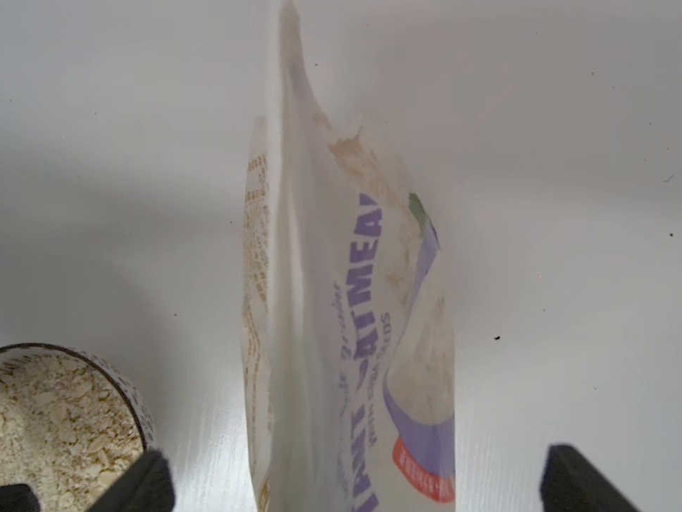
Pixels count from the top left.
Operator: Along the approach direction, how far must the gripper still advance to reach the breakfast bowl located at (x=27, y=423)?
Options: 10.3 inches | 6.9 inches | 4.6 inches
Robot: 4.6 inches
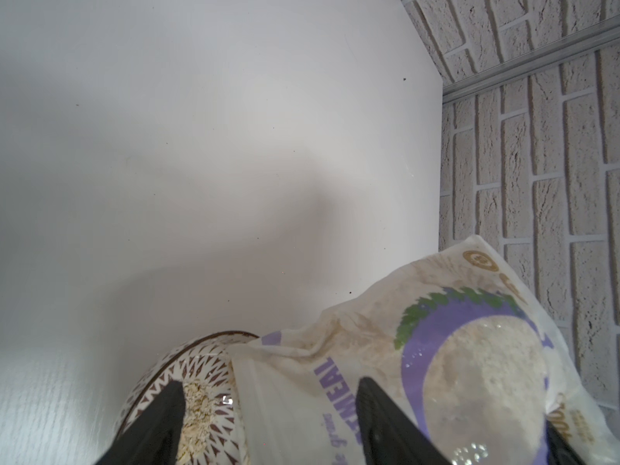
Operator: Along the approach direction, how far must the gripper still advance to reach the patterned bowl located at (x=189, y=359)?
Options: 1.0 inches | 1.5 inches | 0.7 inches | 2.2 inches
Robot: 1.5 inches
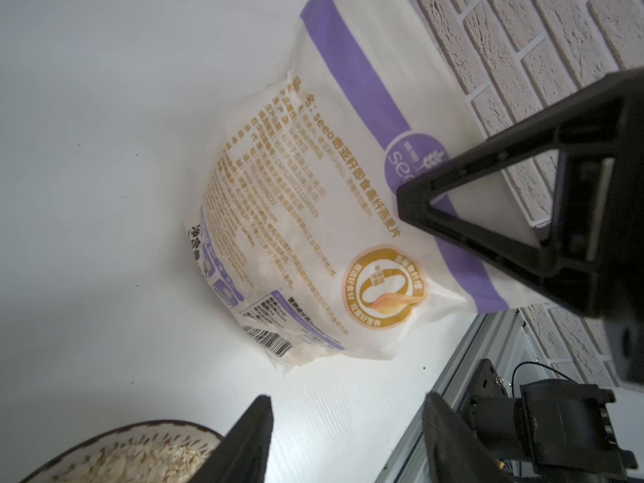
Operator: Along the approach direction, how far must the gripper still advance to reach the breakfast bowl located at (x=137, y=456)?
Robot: 0.4 inches
